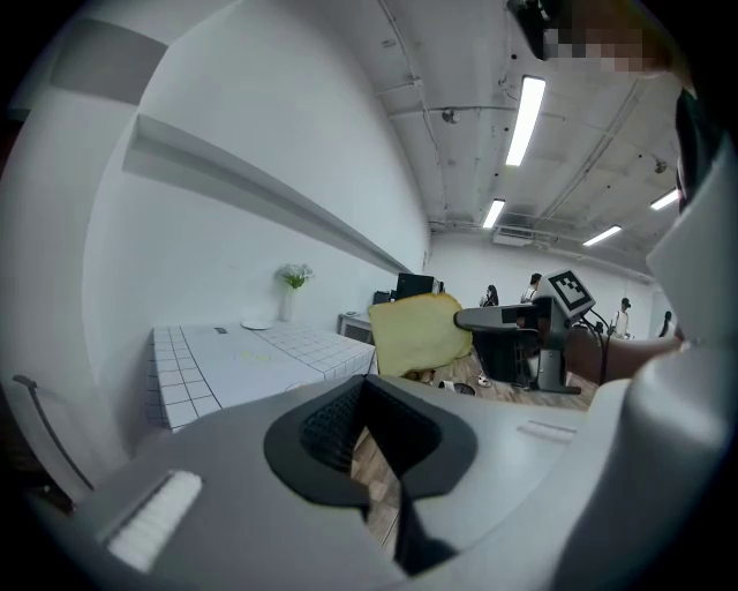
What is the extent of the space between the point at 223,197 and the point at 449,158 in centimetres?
305.0

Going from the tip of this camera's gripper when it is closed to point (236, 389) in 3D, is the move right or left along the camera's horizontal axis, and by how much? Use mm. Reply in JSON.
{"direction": "left", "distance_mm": 314}

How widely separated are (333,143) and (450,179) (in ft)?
8.950

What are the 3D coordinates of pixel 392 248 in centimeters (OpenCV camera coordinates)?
(33.1, -54.6, 211.7)

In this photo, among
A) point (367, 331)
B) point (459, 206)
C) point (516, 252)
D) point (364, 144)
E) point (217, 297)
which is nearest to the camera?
point (217, 297)

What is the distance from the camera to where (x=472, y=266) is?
14.240ft

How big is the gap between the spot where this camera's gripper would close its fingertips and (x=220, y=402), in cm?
39.3

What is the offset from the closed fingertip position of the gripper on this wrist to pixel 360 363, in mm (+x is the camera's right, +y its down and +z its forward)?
(-33, 252, 609)

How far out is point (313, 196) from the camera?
88.4 centimetres

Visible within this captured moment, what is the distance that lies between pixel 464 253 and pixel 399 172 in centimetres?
338.8

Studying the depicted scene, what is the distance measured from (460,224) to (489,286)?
184.4 centimetres

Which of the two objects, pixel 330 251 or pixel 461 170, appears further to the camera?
pixel 461 170

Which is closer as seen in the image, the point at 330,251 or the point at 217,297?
the point at 217,297

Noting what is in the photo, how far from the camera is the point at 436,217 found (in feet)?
13.186

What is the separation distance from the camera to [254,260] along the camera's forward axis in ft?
2.656

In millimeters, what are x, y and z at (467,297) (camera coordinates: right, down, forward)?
(2793, 134, 4383)

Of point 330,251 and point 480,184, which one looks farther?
point 480,184

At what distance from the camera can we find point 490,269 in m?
4.127

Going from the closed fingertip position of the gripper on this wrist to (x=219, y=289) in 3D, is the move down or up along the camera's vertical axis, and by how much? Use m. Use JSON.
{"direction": "up", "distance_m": 0.068}

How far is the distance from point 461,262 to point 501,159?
2.914 metres

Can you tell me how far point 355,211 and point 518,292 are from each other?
16.088ft

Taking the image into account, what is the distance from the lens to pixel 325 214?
3.512 feet

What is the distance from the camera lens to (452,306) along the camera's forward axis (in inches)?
9.05

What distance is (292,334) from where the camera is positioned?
0.808 m

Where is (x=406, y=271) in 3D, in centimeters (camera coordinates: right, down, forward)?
(74.5, -38.0, 314.2)

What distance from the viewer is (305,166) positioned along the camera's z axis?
786 millimetres

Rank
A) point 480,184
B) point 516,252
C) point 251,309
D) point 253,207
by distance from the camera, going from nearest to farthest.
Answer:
point 253,207 → point 251,309 → point 480,184 → point 516,252
